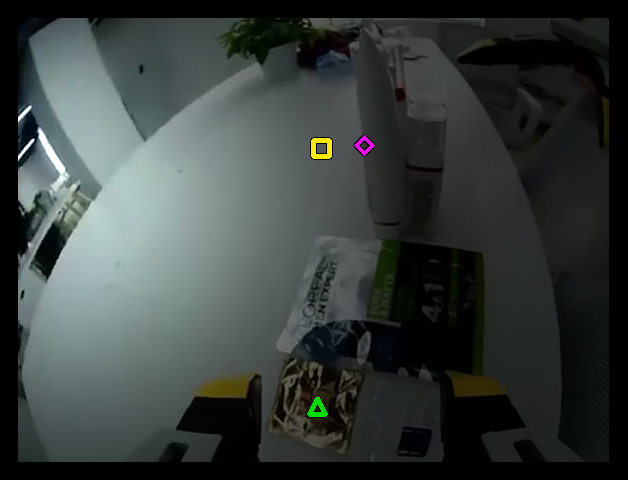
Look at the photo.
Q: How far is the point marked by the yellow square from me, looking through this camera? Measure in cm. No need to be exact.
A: 37 centimetres
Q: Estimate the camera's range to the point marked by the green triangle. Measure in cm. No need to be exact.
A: 16 centimetres
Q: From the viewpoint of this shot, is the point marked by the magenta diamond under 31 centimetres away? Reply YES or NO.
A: YES
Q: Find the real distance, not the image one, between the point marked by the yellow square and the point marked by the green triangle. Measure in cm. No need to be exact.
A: 33 centimetres
